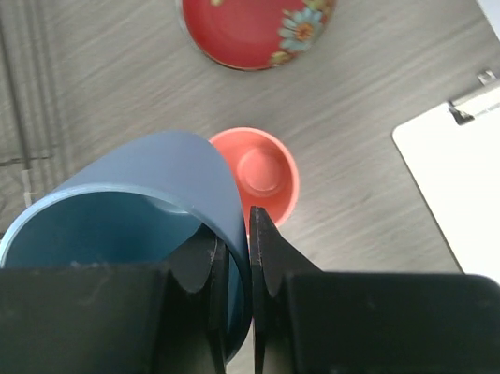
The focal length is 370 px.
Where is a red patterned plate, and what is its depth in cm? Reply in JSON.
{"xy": [257, 4], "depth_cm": 37.0}
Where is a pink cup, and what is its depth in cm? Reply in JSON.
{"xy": [260, 171], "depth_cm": 39.1}
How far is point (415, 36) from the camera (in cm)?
37.9
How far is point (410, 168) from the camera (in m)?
0.385
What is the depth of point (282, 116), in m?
0.406
